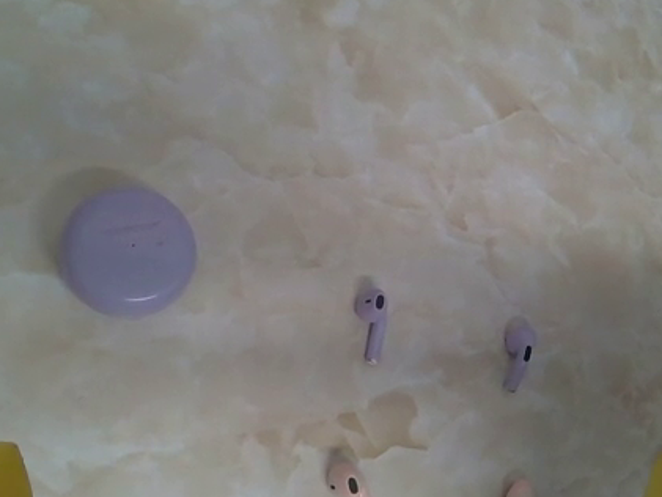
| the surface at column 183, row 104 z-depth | 11 inches. |
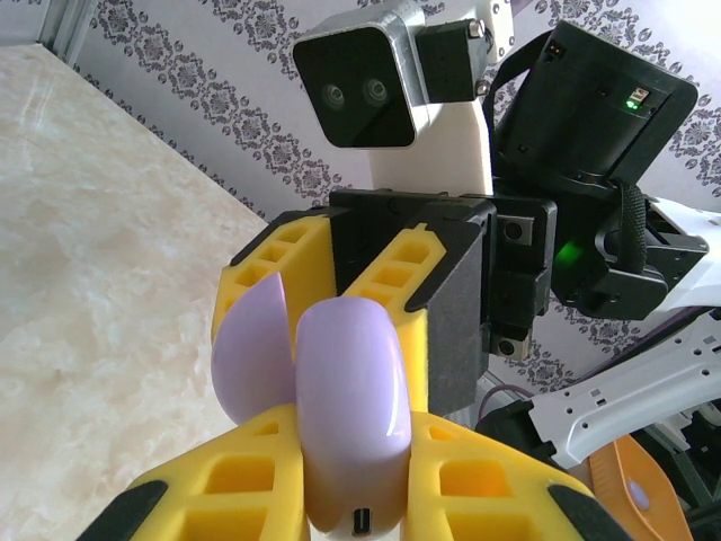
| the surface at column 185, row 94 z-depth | 26 inches. |
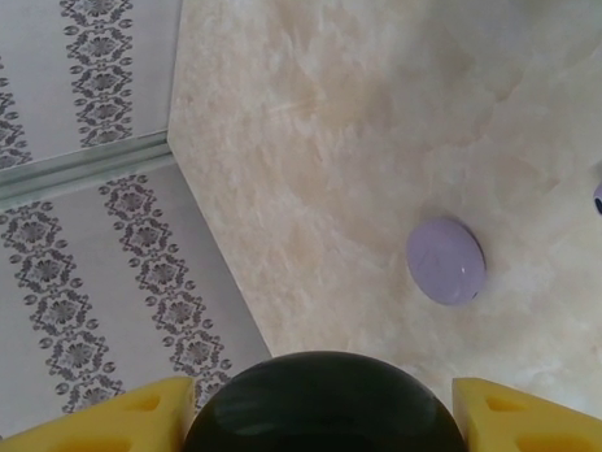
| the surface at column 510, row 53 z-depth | 8 inches. |
